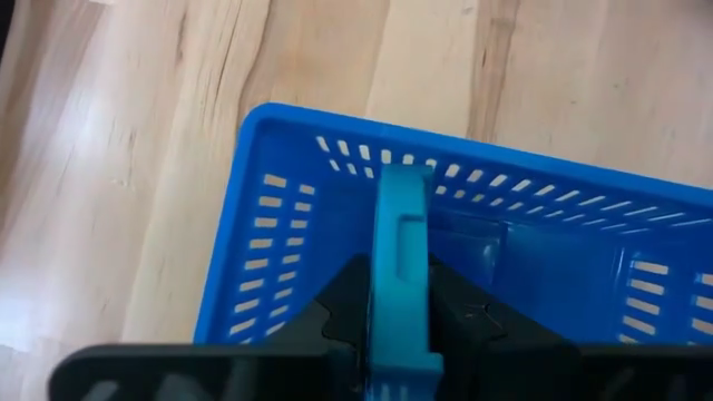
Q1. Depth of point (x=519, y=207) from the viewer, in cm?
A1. Estimated at 11.7 cm.

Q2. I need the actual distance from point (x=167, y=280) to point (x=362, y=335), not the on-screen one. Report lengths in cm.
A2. I'd say 12.9 cm.

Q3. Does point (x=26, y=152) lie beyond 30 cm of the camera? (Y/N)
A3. N

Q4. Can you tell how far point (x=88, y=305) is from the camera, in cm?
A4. The depth is 16.4 cm.

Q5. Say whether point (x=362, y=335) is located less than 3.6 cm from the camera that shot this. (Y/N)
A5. N

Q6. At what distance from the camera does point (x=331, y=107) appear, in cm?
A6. The depth is 15.2 cm.

